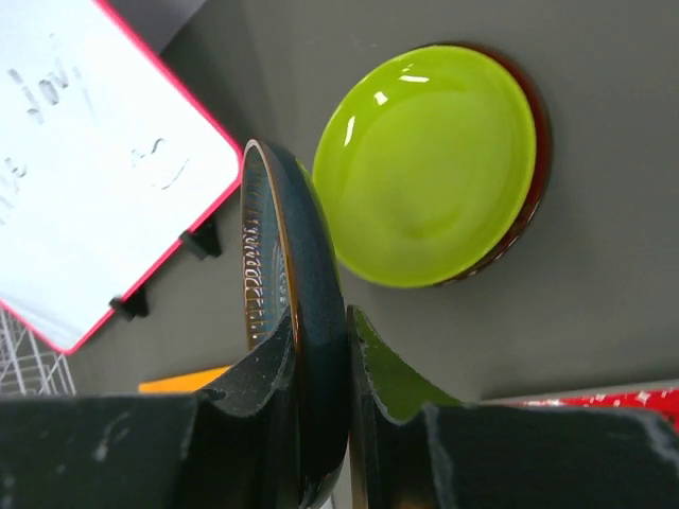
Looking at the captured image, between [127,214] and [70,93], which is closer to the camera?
[70,93]

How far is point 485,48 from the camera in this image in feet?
0.875

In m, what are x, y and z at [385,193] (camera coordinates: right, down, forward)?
(0.032, -0.044, 0.286)

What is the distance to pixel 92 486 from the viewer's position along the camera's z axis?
0.030 meters

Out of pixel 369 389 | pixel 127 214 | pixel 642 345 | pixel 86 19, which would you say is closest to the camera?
pixel 369 389

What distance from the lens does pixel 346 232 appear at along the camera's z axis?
29.1cm

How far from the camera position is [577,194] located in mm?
231

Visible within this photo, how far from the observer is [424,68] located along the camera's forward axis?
0.266m

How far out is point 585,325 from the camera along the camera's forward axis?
0.225 meters

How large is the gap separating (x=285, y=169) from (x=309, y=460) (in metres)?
0.078

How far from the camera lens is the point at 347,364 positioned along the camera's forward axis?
0.105 m

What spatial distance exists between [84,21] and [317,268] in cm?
33.0

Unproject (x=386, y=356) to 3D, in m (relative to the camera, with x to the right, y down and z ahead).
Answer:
(0.011, 0.023, 0.097)

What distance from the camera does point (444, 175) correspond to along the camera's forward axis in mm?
263

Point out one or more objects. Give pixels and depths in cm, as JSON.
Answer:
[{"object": "lime plate", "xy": [430, 163], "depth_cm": 26.9}]

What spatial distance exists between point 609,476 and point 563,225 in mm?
232

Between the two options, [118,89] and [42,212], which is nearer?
[118,89]

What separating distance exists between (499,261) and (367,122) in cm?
13.2
